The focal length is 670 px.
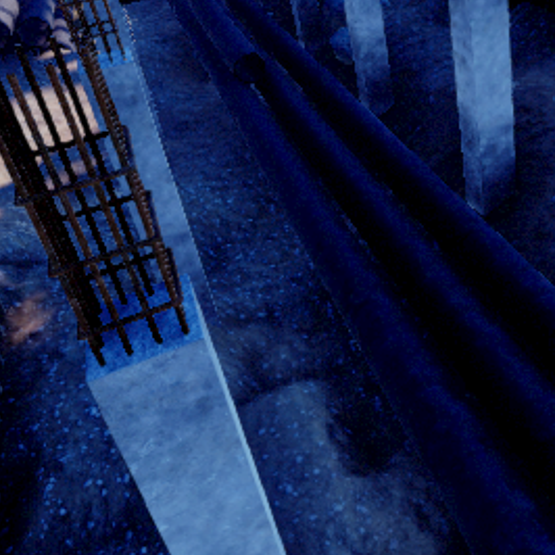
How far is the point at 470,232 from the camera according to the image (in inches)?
331

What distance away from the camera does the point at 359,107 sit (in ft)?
39.2

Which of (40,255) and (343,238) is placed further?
(40,255)

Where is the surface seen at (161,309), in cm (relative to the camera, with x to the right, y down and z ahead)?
(-56, 13, 363)

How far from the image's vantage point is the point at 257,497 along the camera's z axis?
4598 millimetres

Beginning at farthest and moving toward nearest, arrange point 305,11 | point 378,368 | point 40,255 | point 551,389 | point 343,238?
point 305,11 → point 40,255 → point 343,238 → point 378,368 → point 551,389

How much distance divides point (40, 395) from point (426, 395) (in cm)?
535

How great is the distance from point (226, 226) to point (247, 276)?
6.06 feet

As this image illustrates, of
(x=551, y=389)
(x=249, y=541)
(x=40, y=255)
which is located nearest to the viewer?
(x=249, y=541)

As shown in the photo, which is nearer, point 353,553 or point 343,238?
point 353,553

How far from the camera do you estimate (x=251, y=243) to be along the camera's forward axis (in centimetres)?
1297

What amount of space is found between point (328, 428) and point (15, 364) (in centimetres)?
454

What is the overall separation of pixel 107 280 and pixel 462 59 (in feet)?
21.5

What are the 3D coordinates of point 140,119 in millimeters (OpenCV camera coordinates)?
(-1606, -1941, 8128)

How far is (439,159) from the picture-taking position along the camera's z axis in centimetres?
1233

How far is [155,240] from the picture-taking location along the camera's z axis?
3.39 metres

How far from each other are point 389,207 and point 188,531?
18.7 ft

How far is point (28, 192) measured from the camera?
328 centimetres

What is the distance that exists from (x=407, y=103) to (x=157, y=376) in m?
11.6

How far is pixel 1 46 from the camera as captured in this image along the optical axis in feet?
67.1

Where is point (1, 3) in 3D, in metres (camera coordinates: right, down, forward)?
(-8.67, -8.81, 21.34)

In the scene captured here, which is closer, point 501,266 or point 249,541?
point 249,541

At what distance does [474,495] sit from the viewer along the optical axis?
5858mm
